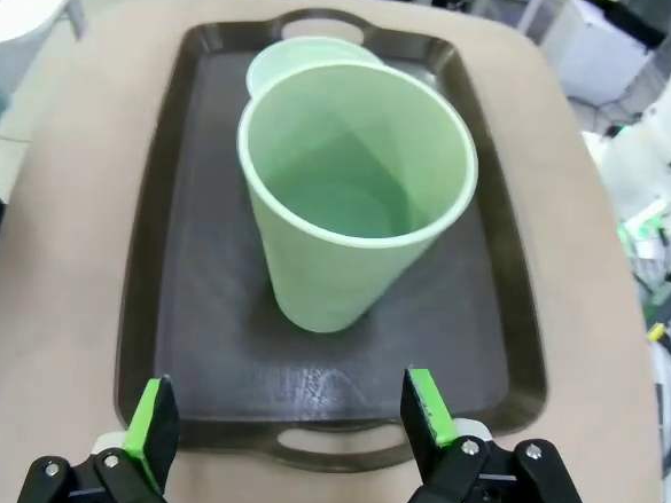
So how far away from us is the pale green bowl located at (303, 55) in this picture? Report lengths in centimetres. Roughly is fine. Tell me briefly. Around 33cm.
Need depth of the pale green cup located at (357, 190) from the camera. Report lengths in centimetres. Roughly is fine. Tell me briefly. About 23cm from the camera.
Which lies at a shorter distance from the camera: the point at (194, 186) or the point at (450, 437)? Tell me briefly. It's the point at (450, 437).
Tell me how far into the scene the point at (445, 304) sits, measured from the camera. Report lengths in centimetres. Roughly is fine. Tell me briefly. It's about 30cm away.
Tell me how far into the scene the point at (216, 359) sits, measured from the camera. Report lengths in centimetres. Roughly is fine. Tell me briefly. Estimated at 26cm.
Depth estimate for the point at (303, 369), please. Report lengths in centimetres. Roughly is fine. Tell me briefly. Estimated at 27cm.
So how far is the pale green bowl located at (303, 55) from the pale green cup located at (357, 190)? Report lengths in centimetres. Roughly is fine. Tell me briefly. roughly 17cm
